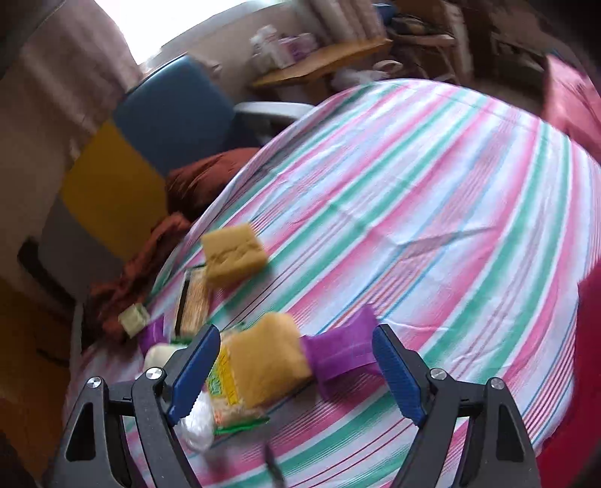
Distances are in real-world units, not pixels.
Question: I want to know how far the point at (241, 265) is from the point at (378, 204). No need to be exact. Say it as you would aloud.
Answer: Sixteen centimetres

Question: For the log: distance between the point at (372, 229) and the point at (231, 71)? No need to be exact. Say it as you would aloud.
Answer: One hundred eighteen centimetres

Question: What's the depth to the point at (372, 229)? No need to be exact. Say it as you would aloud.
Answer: Twenty-two centimetres

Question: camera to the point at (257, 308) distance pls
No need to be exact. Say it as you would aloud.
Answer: Twenty-four centimetres

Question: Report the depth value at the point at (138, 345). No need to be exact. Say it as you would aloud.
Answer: Thirty centimetres

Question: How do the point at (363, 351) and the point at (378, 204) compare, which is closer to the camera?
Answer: The point at (363, 351)

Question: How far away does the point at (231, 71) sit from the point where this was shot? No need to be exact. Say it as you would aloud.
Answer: Eighty-three centimetres

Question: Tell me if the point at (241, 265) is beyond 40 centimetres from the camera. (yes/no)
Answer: No

